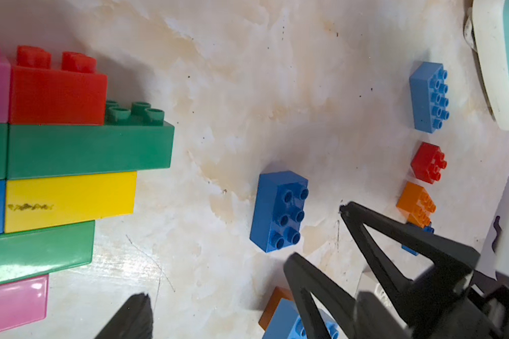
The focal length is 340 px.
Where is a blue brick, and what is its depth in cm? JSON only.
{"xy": [283, 188], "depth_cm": 23.2}
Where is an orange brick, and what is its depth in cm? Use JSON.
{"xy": [266, 317], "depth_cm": 27.1}
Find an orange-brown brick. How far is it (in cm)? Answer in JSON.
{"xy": [415, 205], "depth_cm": 37.3}
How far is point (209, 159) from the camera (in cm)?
20.9
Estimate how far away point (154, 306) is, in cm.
20.7
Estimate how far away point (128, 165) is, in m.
0.15
